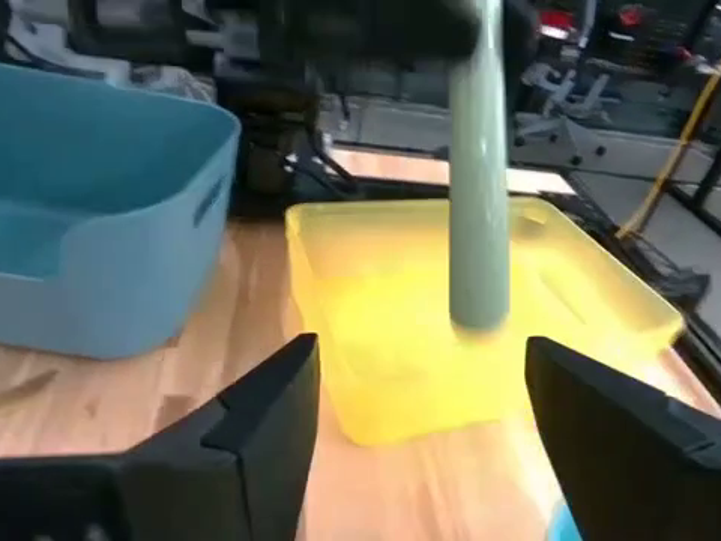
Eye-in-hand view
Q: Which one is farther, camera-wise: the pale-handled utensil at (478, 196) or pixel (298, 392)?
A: The pale-handled utensil at (478, 196)
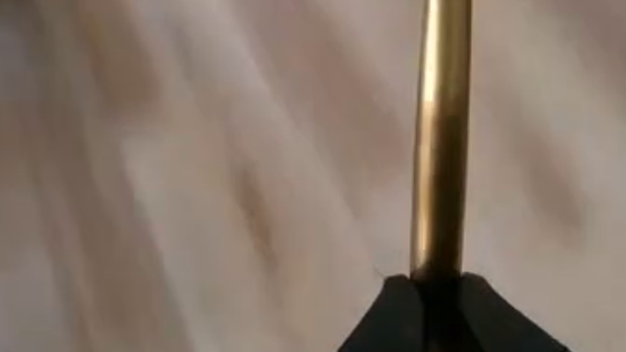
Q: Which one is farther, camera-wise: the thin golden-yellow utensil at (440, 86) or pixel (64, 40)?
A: Pixel (64, 40)
